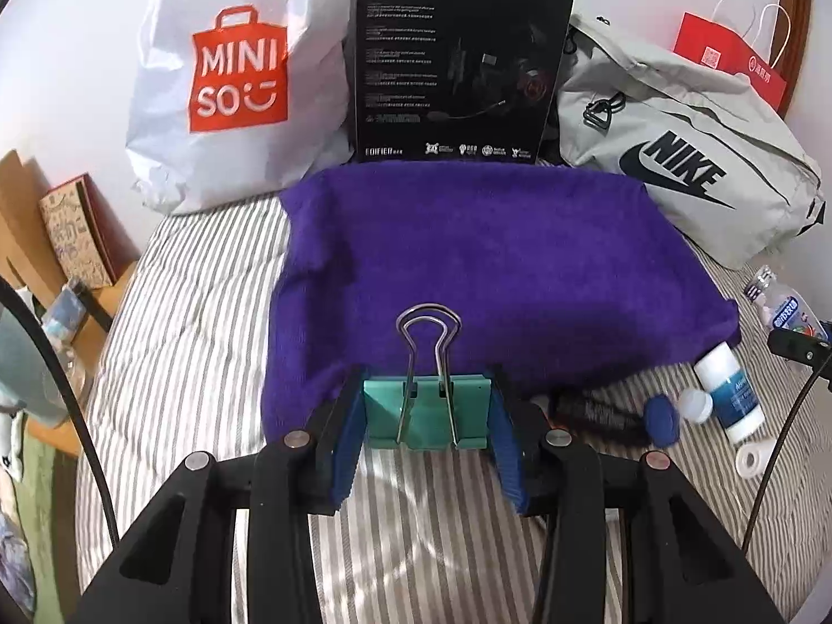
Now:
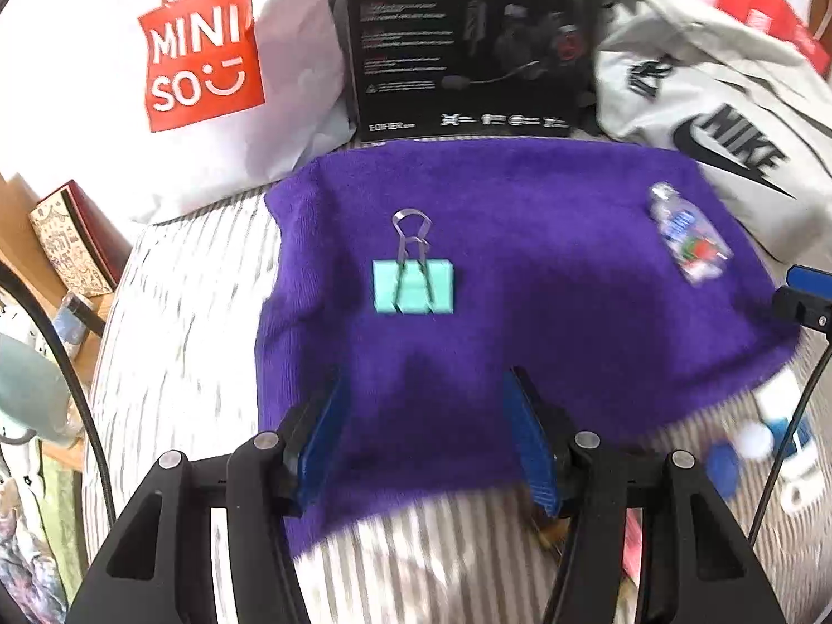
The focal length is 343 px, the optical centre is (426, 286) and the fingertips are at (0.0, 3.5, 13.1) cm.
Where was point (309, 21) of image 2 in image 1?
[327, 58]
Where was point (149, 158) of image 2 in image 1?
[182, 155]
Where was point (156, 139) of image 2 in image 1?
[193, 139]
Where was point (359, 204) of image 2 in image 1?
[358, 204]
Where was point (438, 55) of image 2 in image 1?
[424, 94]
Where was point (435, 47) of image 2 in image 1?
[423, 87]
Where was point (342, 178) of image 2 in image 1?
[345, 184]
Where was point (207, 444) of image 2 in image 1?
[212, 392]
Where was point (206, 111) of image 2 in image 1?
[241, 120]
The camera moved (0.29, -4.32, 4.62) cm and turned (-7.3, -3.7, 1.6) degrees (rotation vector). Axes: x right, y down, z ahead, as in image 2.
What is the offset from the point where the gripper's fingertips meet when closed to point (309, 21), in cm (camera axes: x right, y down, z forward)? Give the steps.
Same point in image 1: (327, 58)
Lens distortion: too large to triangulate
Estimated depth ≈ 16.4 cm
Right of the camera ≈ -7.6 cm
Down from the camera ≈ -17.3 cm
Offset = (right, down, depth) − fingertips = (-7.6, -17.3, 16.4) − (0.0, 3.5, 13.1) = (-7.6, -20.8, 3.3) cm
Would closing now pinch that exact spot? no
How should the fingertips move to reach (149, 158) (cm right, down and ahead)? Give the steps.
Same point in image 1: (182, 155)
Lens distortion: too large to triangulate
Estimated depth ≈ 17.6 cm
Right of the camera ≈ -20.2 cm
Down from the camera ≈ -9.4 cm
Offset = (right, down, depth) − fingertips = (-20.2, -9.4, 17.6) − (0.0, 3.5, 13.1) = (-20.2, -12.9, 4.5) cm
Would closing now pinch that exact spot? no
